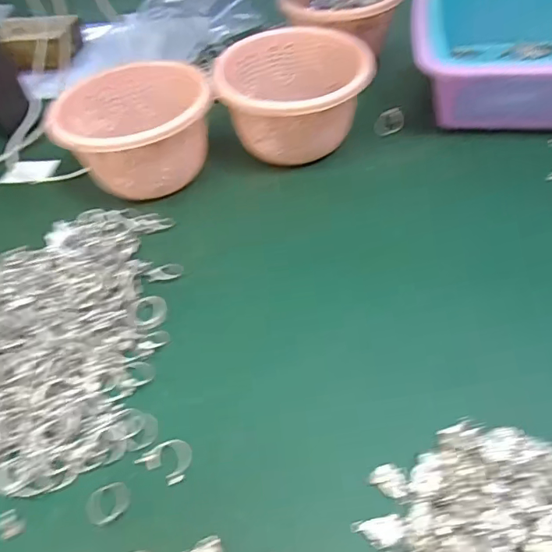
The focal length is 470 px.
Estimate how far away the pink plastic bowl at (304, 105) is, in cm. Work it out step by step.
Endpoints: (212, 75), (375, 75)
Real span ≈ 17.0 cm
Span in the image = 375 − 212 = 163 px
Depth = focal length × real span / span in the image = 470 × 17.0 / 163 = 49.0 cm
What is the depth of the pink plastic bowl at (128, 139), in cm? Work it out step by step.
Endpoints: (45, 130), (207, 130)
Real span ≈ 16.4 cm
Span in the image = 207 − 45 = 162 px
Depth = focal length × real span / span in the image = 470 × 16.4 / 162 = 47.6 cm
